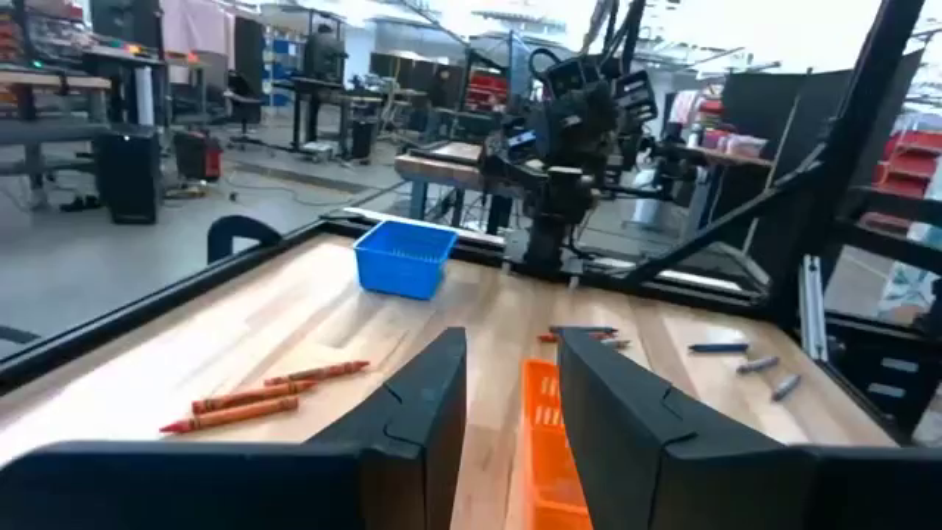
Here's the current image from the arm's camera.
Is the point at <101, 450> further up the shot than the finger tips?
no
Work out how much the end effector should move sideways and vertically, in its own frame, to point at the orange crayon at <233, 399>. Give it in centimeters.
left by 19.6 cm; down by 16.3 cm
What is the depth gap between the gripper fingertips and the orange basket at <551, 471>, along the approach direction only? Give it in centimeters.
17.8 cm
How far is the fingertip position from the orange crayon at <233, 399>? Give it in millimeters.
330 mm
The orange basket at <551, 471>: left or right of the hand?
right
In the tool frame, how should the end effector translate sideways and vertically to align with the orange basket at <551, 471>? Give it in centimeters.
right by 4.5 cm; down by 20.1 cm
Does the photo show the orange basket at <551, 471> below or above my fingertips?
below
